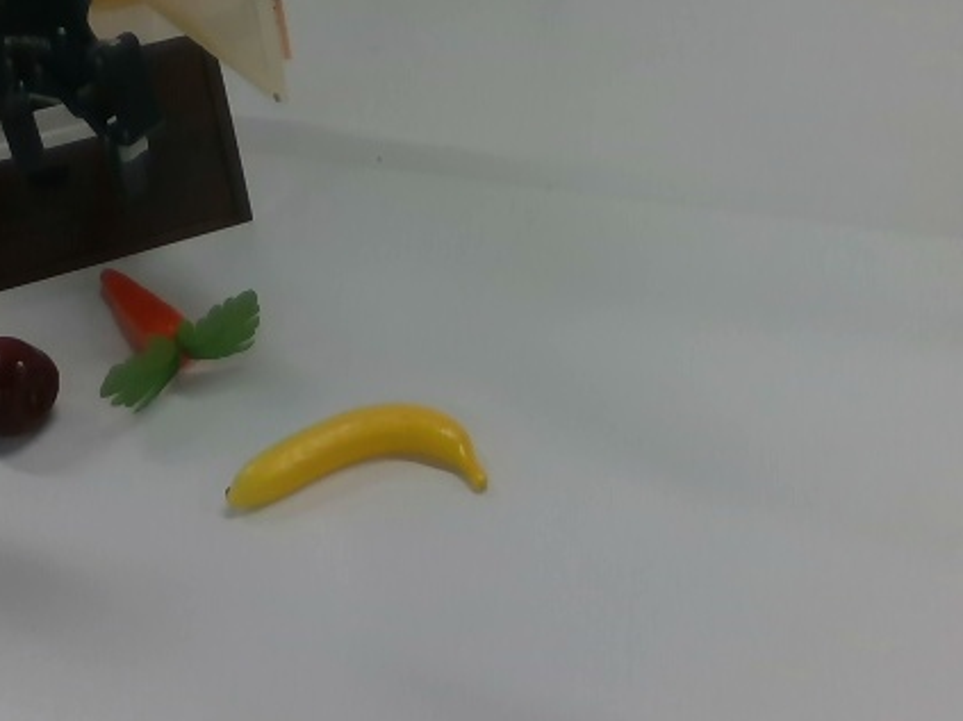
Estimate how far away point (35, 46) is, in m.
0.823
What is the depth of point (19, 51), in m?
0.834
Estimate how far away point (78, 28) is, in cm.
80.8
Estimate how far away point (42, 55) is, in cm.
82.4
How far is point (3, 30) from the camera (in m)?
0.792
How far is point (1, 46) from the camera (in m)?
0.842
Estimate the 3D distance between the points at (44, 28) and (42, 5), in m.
0.014
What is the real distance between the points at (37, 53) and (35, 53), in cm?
0.2
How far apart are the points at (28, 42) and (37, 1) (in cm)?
4.5
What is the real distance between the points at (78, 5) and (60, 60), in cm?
3.5
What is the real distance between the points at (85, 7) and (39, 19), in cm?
3.1
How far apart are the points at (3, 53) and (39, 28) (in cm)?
6.2
